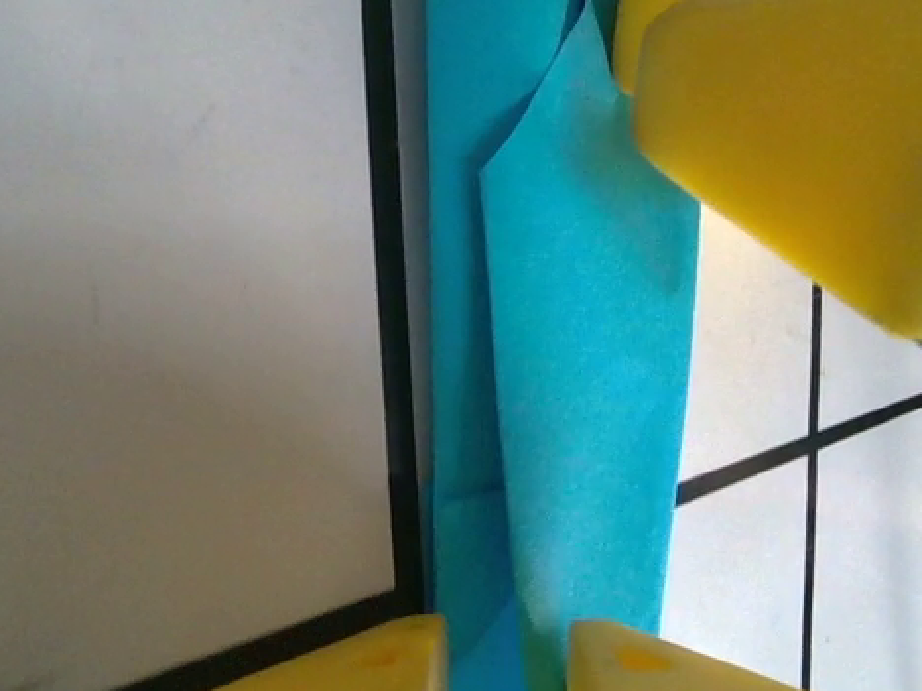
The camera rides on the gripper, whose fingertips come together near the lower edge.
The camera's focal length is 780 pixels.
What would it take, sideways and vertically, for the arm to point at the half-folded paper plane seen at <586, 351>? In cm, please.

1.0 cm right / 3.0 cm up

The half-folded paper plane seen at <586, 351> — depth? In cm, please.

10.0 cm

